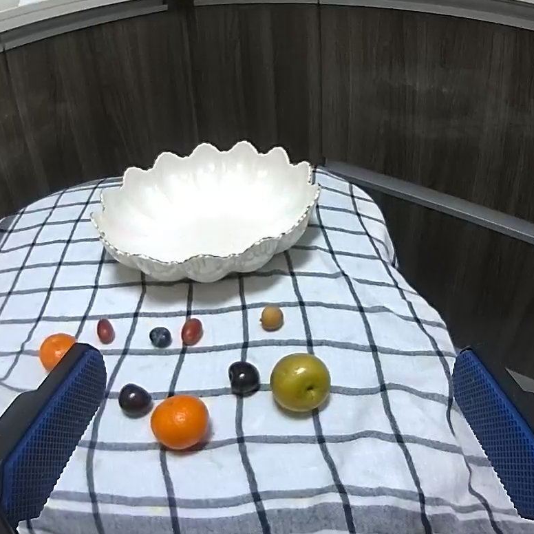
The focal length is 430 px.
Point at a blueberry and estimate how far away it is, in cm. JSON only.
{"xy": [244, 380], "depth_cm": 33.3}
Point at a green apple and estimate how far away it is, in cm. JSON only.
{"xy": [298, 380], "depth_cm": 30.7}
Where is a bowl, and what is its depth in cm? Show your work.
Location: (206, 215)
Endpoints: (101, 239), (316, 184)
Apparent span = √((316 - 101)² + (239 - 184)²) = 222 px
Real span ≈ 27.4 cm
Distance from the camera = focal length · real span / apparent span = 430 · 27.4 / 222 = 53.1 cm
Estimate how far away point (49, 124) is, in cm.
74.5
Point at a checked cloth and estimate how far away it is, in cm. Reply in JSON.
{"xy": [370, 508], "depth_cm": 23.5}
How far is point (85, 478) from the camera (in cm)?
26.0
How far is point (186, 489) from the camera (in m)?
0.26
